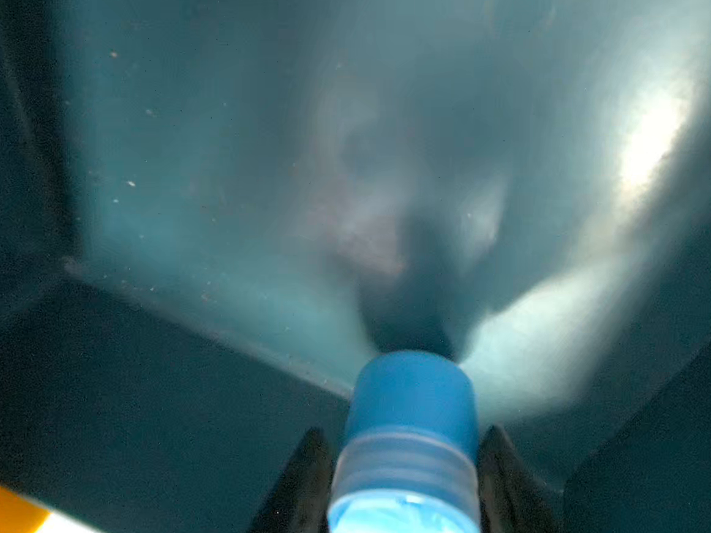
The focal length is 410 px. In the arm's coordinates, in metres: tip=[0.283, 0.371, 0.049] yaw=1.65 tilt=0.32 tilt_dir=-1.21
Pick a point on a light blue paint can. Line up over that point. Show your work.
Light blue paint can: at (408, 460)
Going straight down, the gripper lands at: (399, 456)
Gap right in the image ≈ 0.005 m
Gap up in the image ≈ 0.014 m
Image right, in the arm's axes = (cos(yaw), sin(yaw)) = (cos(1.65), sin(1.65)) = (-0.079, 0.997)
Image up, in the arm's axes = (-sin(yaw), cos(yaw)) = (-0.997, -0.079)
Move = gap right * image right + gap up * image up = 0.005 * (-0.079, 0.997) + 0.014 * (-0.997, -0.079) = (-0.014, 0.004) m
Target = tip + move = (0.283, 0.371) + (-0.014, 0.004) = (0.269, 0.375) m
Distance to move = sqrt((-0.014)^2 + 0.004^2) = 0.015 m
Lined up before moving (within 0.02 m)? 0.015 < 0.02, so yes
